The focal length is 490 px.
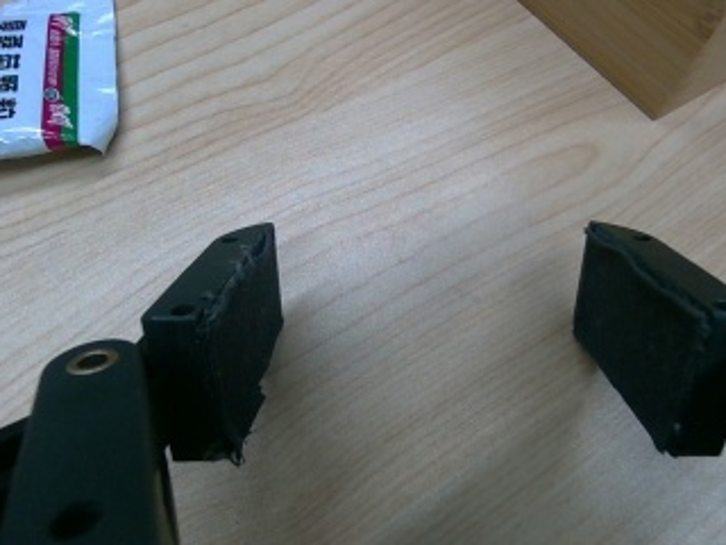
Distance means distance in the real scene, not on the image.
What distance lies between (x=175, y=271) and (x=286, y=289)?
0.026 m

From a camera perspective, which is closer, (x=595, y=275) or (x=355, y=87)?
(x=595, y=275)

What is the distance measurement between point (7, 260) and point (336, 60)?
95 mm

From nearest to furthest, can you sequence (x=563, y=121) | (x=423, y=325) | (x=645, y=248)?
(x=645, y=248) < (x=423, y=325) < (x=563, y=121)

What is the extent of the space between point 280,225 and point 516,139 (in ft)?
0.208

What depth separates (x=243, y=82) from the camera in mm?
136

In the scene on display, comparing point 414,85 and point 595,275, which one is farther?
point 414,85

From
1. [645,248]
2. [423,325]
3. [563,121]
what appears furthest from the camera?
[563,121]

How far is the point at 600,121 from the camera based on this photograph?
4.92 inches

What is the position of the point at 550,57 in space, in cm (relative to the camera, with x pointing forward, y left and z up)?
(13.6, -5.3, 6.1)

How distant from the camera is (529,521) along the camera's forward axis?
8.6cm

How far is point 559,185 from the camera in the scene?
0.117 metres

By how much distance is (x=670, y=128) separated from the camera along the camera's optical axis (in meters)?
0.123

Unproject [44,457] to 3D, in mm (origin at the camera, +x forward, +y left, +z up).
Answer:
(43, 27, -16)

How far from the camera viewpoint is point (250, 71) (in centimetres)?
13.8

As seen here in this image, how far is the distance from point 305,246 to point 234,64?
2.47 inches

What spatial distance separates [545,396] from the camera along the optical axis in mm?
95

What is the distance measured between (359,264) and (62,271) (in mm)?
66

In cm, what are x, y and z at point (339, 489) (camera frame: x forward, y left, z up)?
(9.0, 0.4, -4.0)

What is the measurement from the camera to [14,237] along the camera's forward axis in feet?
0.385

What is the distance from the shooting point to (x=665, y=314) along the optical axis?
0.059 metres

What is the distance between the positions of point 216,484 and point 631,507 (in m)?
0.076
